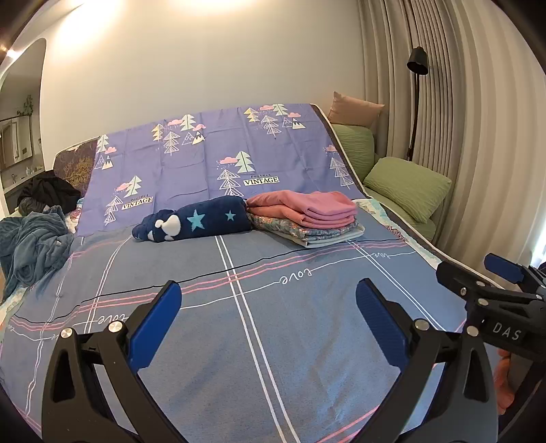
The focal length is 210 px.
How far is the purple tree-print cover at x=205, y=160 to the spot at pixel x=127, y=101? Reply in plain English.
Close to 32.3 inches.
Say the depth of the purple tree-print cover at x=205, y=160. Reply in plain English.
39.1 inches.
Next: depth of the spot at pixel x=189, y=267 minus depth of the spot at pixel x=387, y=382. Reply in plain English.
The spot at pixel x=189, y=267 is 9.2 inches farther back.
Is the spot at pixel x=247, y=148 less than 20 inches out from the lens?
no
